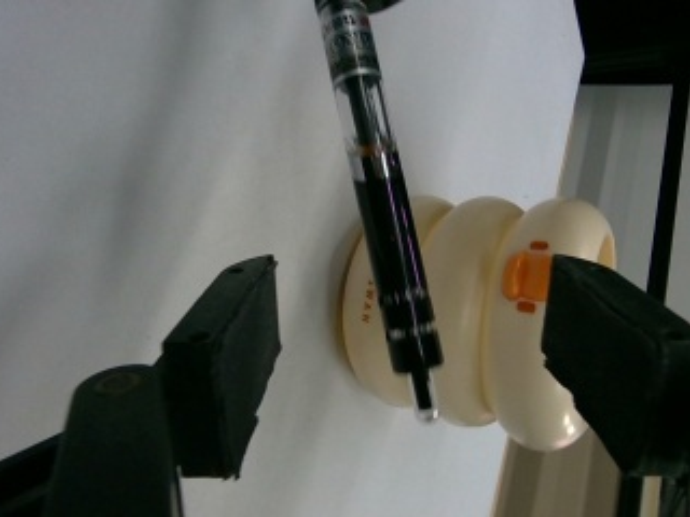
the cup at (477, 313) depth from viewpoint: 6.6in
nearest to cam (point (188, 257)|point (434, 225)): Point (188, 257)
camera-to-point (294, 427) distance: 7.6in
